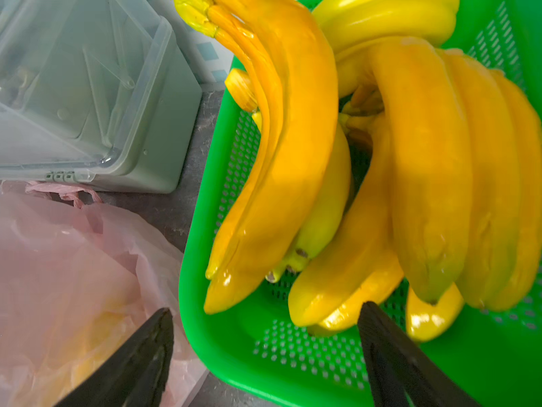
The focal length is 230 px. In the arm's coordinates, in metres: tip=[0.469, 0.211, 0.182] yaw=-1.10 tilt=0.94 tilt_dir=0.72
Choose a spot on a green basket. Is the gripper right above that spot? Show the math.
Green basket: at (517, 355)
Going straight down, the gripper lands at: (299, 320)
Gap right in the image ≈ 0.134 m
Gap up in the image ≈ -0.015 m
Image right, in the arm's axes = (cos(yaw), sin(yaw)) = (cos(-1.10), sin(-1.10)) = (0.454, -0.891)
Image up, in the arm's axes = (-sin(yaw), cos(yaw)) = (0.891, 0.454)
Move = gap right · image right + gap up · image up = 0.134 · (0.454, -0.891) + (-0.015) · (0.891, 0.454) = (0.047, -0.126) m
Target = tip + move = (0.469, 0.211) + (0.047, -0.126) = (0.516, 0.085) m
Distance to move = √(0.047² + (-0.126)²) = 0.134 m
Lined up (within 0.02 m)? 0.134 ≥ 0.02, so no
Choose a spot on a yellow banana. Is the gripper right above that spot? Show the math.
Yellow banana: at (490, 260)
Going straight down, the gripper lands at: (299, 320)
Gap right in the image ≈ 0.111 m
Gap up in the image ≈ 0.030 m
Image right, in the arm's axes = (cos(yaw), sin(yaw)) = (cos(-1.10), sin(-1.10)) = (0.454, -0.891)
Image up, in the arm's axes = (-sin(yaw), cos(yaw)) = (0.891, 0.454)
Move = gap right · image right + gap up · image up = 0.111 · (0.454, -0.891) + 0.030 · (0.891, 0.454) = (0.077, -0.085) m
Target = tip + move = (0.469, 0.211) + (0.077, -0.085) = (0.546, 0.126) m
Distance to move = √(0.077² + (-0.085)²) = 0.115 m
Lined up (within 0.02 m)? 0.115 ≥ 0.02, so no
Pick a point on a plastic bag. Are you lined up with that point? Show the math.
Plastic bag: at (59, 276)
Going straight down, the gripper lands at: (299, 320)
Gap right in the image ≈ -0.209 m
Gap up in the image ≈ 0.030 m
Image right, in the arm's axes = (cos(yaw), sin(yaw)) = (cos(-1.10), sin(-1.10)) = (0.454, -0.891)
Image up, in the arm's axes = (-sin(yaw), cos(yaw)) = (0.891, 0.454)
Move = gap right · image right + gap up · image up = -0.209 · (0.454, -0.891) + 0.030 · (0.891, 0.454) = (-0.068, 0.200) m
Target = tip + move = (0.469, 0.211) + (-0.068, 0.200) = (0.401, 0.411) m
Distance to move = √((-0.068)² + 0.200²) = 0.211 m
Lined up (within 0.02 m)? 0.211 ≥ 0.02, so no
